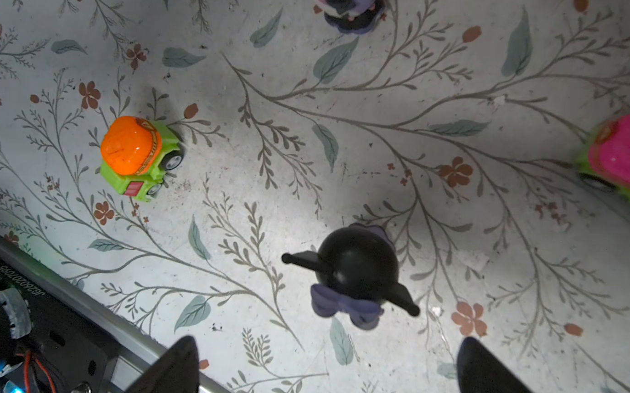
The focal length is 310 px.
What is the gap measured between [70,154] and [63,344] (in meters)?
0.131

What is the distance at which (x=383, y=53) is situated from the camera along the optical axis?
0.534 ft

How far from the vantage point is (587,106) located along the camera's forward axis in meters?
0.140

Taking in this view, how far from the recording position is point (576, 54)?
13.8 centimetres

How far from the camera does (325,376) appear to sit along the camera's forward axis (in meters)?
0.191

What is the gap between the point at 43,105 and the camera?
0.759ft

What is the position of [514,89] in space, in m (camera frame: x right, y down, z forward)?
(0.101, -0.051, 0.147)

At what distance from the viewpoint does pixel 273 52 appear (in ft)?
0.589

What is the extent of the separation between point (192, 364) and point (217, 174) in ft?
0.413

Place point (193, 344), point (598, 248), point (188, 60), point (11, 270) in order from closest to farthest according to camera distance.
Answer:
point (193, 344), point (598, 248), point (188, 60), point (11, 270)

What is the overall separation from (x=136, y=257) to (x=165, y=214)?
0.123 feet

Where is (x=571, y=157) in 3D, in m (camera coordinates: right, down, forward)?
(0.126, -0.018, 0.144)

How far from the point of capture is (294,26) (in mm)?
175

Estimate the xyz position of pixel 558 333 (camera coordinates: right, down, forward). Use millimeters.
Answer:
(124, 65, 154)

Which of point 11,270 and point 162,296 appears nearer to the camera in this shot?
point 162,296

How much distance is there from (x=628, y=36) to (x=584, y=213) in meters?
0.080

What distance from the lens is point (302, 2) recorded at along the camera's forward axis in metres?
0.172

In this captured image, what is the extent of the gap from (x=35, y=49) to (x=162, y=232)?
0.161 m

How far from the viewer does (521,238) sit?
0.154m

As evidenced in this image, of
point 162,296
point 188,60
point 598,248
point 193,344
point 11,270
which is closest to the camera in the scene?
point 193,344

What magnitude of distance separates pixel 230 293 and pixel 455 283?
0.136 m

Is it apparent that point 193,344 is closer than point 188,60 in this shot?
Yes

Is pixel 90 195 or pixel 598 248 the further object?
pixel 90 195
